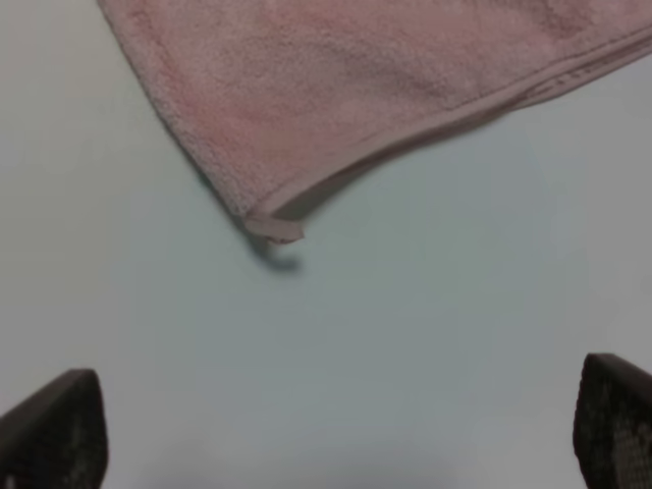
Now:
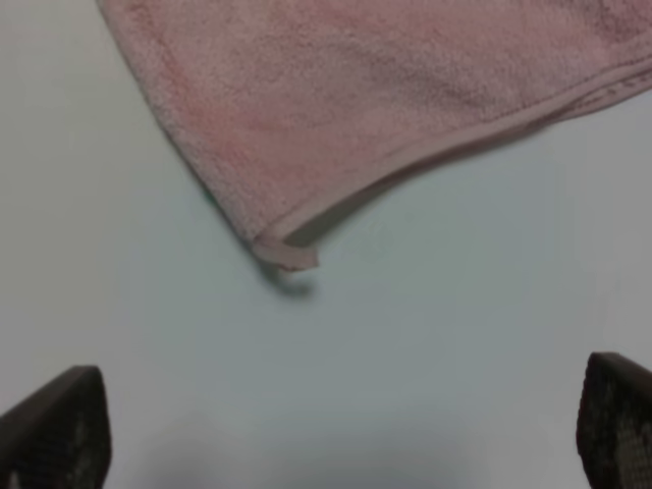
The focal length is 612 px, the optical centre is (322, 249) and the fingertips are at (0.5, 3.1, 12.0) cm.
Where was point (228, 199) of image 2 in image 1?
[222, 179]
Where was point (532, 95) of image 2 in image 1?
[487, 85]
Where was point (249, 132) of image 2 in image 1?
[239, 121]
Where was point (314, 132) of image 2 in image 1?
[296, 121]
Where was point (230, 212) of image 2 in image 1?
[224, 192]
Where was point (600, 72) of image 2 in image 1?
[548, 65]
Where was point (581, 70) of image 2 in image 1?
[530, 63]
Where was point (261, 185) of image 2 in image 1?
[250, 166]
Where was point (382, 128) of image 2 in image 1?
[357, 117]
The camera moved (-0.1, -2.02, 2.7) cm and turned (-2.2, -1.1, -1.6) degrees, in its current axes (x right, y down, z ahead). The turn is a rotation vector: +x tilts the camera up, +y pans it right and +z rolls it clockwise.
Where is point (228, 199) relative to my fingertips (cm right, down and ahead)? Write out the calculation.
In image 1: (222, 179)
Lens distortion: small
With the camera's turn undone = (222, 179) rotated by (2.2, 1.1, 1.6) degrees = (236, 153)
Parallax in y = 153 − 199 = -46 px
Pixels from centre = 153 − 249 = -96 px
Depth = (focal length × move down − pixels from centre × move ahead) / parallax = (612 × (-2.02) − (-96) × 2.7) / (-46) = (-1236.24 − (-259.2)) / (-46) = -977.04 / (-46) = 21.2 cm
Right of the camera = (x − centre x) × depth / focal length = (228 − 322) × 21.2 / 612 = -3.3 cm
Down from the camera = (y − centre y) × depth / focal length = (199 − 249) × 21.2 / 612 = -1.7 cm
Offset = (right, down, depth) − fingertips = (-3.3, -1.7, 21.2) − (0.5, 3.1, 12.0) = (-3.8, -4.8, 9.2) cm
Between the fingers? no
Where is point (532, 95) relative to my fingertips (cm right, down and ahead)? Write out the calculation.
In image 1: (487, 85)
Lens distortion: small
With the camera's turn undone = (487, 85) rotated by (2.2, 1.1, 1.6) degrees = (507, 64)
Parallax in y = 64 − 95 = -31 px
Pixels from centre = 64 − 249 = -185 px
Depth = (focal length × move down − pixels from centre × move ahead) / parallax = (612 × (-2.02) − (-185) × 2.7) / (-31) = (-1236.24 − (-499.5)) / (-31) = -736.74 / (-31) = 23.8 cm
Right of the camera = (x − centre x) × depth / focal length = (532 − 322) × 23.8 / 612 = 8.2 cm
Down from the camera = (y − centre y) × depth / focal length = (95 − 249) × 23.8 / 612 = -6.0 cm
Offset = (right, down, depth) − fingertips = (8.2, -6.0, 23.8) − (0.5, 3.1, 12.0) = (7.7, -9.1, 11.8) cm
Between the fingers? no
